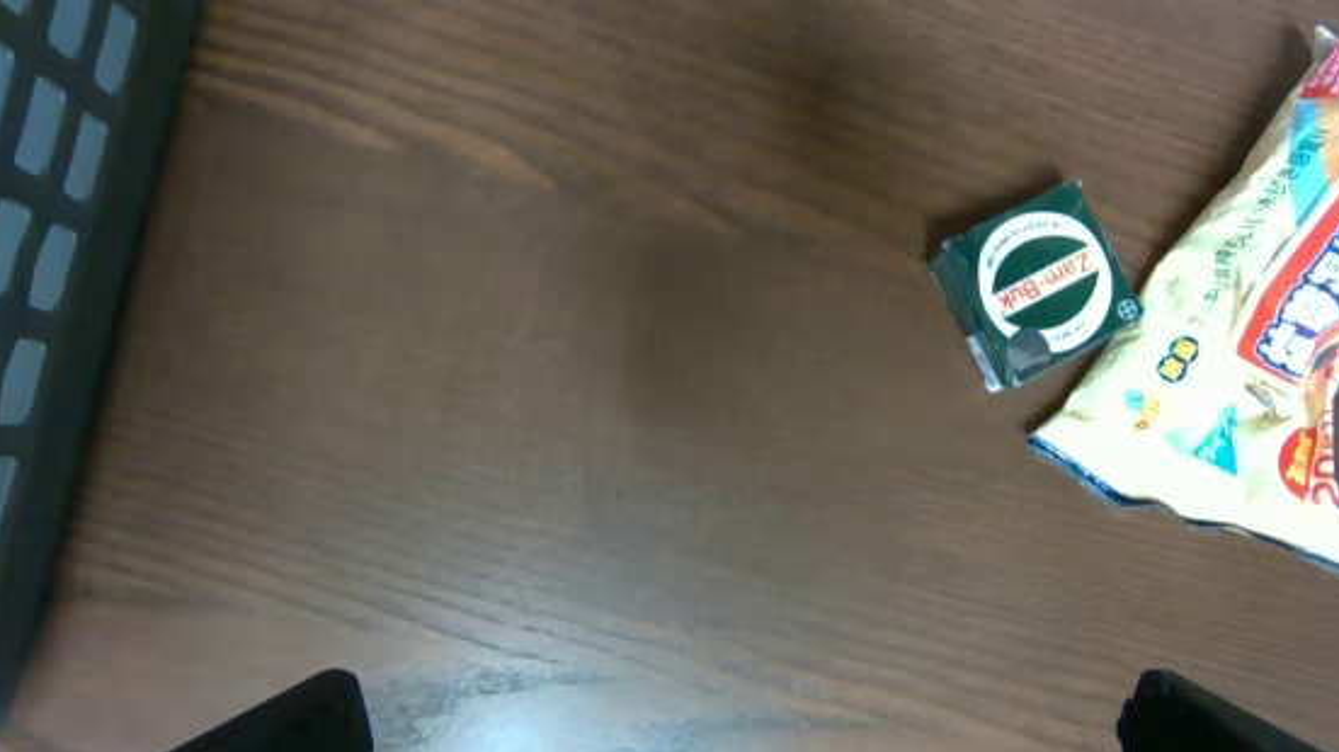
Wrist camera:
### Find the true width of the green pack near (1027,270).
roughly 65 millimeters

### How far away from the viewer does the green pack near (1027,270) sit?
roughly 304 millimeters

